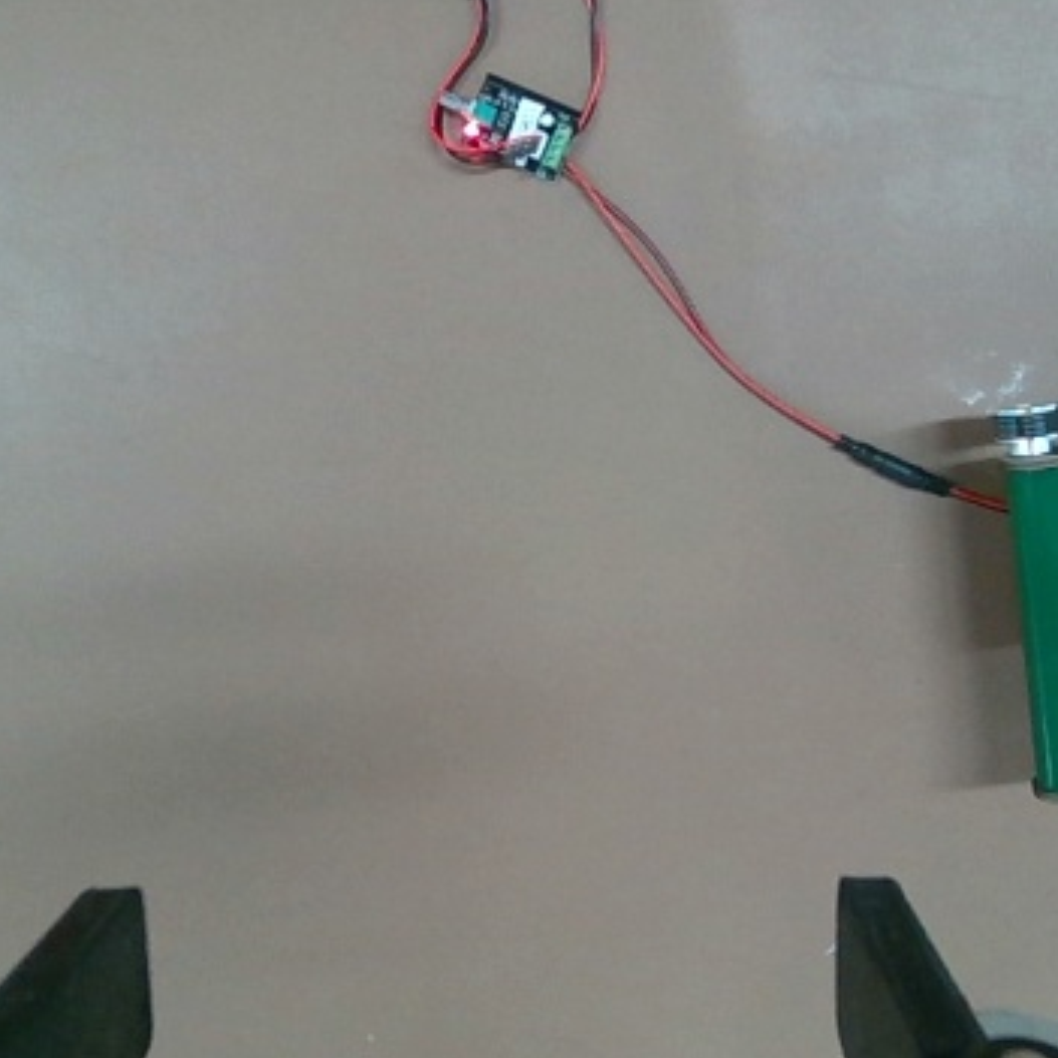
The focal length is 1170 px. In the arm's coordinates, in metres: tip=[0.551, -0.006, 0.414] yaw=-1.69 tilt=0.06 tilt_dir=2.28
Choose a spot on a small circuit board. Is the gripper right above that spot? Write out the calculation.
Small circuit board: pixel (535, 125)
Spot straight below the gripper: (590, 478)
Offset right in the picture ≈ -0.022 m
Offset up in the picture ≈ 0.170 m
Picture right, in the arm's axes = (cos(yaw), sin(yaw)) = (cos(-1.69), sin(-1.69)) = (-0.119, -0.993)
Picture up, in the arm's axes = (-sin(yaw), cos(yaw)) = (0.993, -0.119)
Move = offset right · picture right + offset up · picture up = -0.022 · (-0.119, -0.993) + 0.170 · (0.993, -0.119) = (0.171, 0.002) m
Target = tip + move = (0.551, -0.006) + (0.171, 0.002) = (0.722, -0.004) m
Length of the move = √(0.171² + 0.002²) = 0.171 m
Lined up (within 0.02 m)? 0.171 ≥ 0.02, so no
